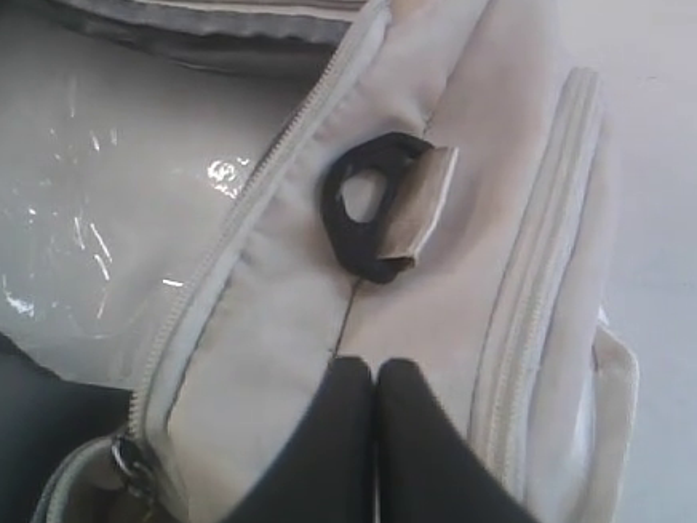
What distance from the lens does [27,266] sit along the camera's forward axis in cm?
37.9

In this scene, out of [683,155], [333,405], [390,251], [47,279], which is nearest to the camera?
[333,405]

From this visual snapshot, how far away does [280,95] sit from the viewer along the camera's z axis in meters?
0.40

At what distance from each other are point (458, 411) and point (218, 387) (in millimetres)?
56

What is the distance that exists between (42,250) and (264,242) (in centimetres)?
21.7

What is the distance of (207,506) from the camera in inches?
7.03

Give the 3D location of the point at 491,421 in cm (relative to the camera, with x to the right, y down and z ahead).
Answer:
(3.3, 3.7, 18.6)

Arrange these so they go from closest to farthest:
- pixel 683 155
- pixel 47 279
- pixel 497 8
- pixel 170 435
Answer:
pixel 170 435
pixel 497 8
pixel 47 279
pixel 683 155

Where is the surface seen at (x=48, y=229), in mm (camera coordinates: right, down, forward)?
(-145, -16, 387)

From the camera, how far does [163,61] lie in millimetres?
419

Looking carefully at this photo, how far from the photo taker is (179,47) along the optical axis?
34.8cm

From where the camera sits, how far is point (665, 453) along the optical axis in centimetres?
36.4

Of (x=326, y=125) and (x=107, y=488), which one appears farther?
(x=326, y=125)

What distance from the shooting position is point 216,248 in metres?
0.20

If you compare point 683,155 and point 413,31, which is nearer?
point 413,31

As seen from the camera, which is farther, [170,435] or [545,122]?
[545,122]

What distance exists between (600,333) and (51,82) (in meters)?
0.31

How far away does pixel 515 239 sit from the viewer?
21.3 cm

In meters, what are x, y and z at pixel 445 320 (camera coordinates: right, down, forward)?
(0.025, 0.015, 0.201)

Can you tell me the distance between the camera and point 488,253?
21.1cm

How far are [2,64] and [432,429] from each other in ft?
1.33

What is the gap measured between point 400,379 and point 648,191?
1.209ft

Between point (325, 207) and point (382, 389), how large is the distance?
0.409 feet
